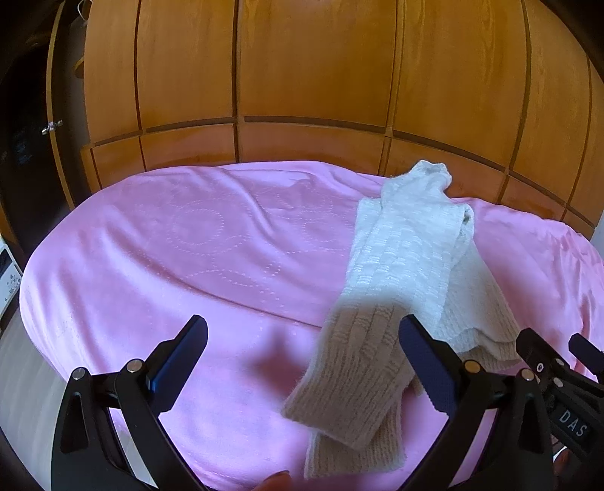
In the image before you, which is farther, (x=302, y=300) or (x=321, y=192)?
(x=321, y=192)

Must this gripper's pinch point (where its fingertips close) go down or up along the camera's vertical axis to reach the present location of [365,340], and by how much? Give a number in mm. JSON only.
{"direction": "down", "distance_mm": 35}

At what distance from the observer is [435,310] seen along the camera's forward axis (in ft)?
0.675

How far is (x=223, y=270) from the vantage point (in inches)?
11.68

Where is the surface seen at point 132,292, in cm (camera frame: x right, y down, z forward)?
(-22.5, 5.2, 25.4)

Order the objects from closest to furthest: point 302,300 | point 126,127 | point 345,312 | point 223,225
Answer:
point 345,312, point 302,300, point 223,225, point 126,127

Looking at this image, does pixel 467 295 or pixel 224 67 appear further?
pixel 224 67

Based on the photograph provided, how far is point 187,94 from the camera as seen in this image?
50.7cm

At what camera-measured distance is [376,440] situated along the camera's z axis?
0.425 feet

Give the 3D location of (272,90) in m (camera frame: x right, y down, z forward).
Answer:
(-0.070, -0.423, 0.494)

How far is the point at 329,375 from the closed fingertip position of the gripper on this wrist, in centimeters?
6.2

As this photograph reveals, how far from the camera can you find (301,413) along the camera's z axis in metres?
0.134

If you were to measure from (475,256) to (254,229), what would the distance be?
35.5cm

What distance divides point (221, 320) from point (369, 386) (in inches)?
6.46

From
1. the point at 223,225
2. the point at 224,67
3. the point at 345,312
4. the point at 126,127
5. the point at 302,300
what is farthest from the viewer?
the point at 126,127

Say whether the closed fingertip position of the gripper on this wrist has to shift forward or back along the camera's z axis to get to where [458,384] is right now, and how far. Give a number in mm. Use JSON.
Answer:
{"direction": "back", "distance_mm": 75}

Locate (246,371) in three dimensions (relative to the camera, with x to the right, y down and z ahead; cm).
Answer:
(-5.0, 11.1, 19.6)

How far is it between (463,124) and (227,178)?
633mm

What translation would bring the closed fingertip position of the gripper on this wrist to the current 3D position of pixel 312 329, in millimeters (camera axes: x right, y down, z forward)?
(13, 44, 104)

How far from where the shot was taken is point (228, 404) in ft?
0.560

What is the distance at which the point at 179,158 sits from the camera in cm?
63.9

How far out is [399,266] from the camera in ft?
0.805

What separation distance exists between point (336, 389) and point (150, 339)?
203 millimetres

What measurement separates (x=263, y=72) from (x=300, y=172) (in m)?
0.296

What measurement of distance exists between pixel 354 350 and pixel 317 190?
374mm

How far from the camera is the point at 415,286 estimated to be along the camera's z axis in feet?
0.732
